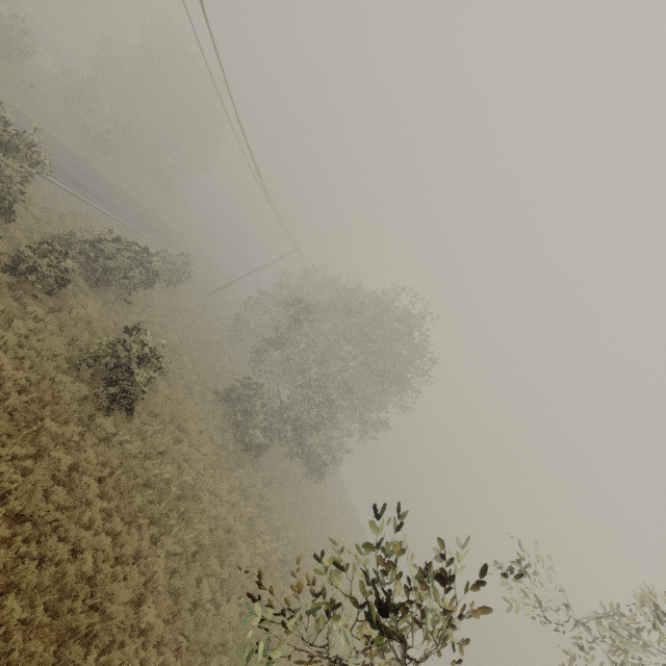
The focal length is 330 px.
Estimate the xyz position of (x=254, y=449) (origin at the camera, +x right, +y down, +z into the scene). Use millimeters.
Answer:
(-5117, 7557, 21688)

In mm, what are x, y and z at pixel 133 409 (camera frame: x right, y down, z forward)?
(-7457, 2862, 12461)

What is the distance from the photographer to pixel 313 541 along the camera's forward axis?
21375 mm

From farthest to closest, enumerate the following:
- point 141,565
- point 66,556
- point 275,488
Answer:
point 275,488, point 141,565, point 66,556

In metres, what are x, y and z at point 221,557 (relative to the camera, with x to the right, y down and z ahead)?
(-4.40, 8.81, 13.09)

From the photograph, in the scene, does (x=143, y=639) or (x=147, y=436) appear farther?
(x=147, y=436)

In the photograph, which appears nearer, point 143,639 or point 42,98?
point 143,639

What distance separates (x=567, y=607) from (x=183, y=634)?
10443mm

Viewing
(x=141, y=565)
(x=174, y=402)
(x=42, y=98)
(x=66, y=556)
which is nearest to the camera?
(x=66, y=556)

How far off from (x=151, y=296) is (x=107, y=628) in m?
18.1

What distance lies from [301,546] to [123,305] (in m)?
17.0

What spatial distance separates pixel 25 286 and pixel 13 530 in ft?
28.8

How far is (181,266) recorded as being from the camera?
26891mm

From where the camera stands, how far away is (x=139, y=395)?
12.4m

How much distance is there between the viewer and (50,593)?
7480mm

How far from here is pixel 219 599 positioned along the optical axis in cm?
1154

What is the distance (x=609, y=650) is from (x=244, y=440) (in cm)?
1786

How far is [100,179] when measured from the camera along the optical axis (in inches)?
1120

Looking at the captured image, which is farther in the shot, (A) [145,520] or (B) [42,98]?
(B) [42,98]
